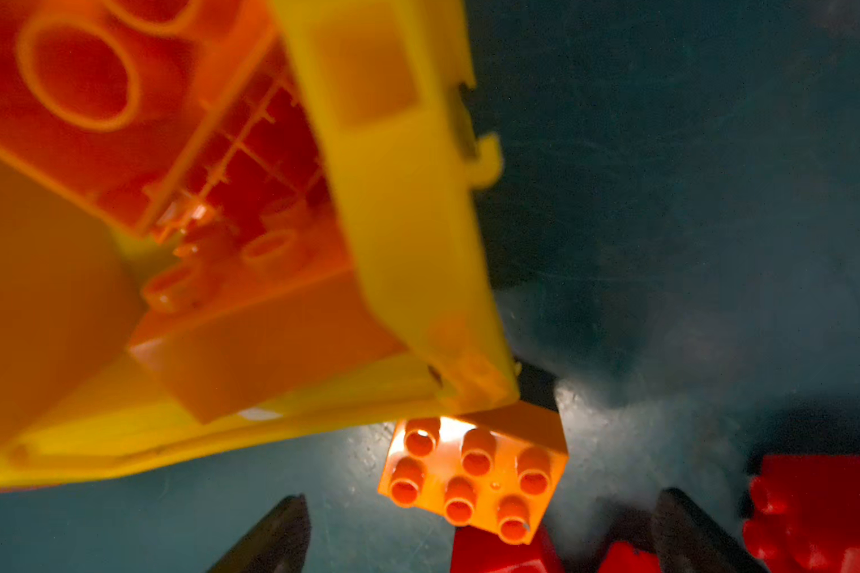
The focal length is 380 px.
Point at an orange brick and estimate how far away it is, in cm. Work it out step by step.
Pixel: (474, 468)
Opposite edges: (395, 432), (556, 485)
Apparent size = √((556 − 395)² + (485 − 432)²) = 169 px
True size ≈ 4.6 cm
Distance = focal length × true size ÷ apparent size = 380 × 4.6 ÷ 169 = 10.3 cm
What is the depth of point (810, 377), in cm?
11.2
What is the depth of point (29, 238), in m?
0.091
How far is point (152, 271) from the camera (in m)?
0.115
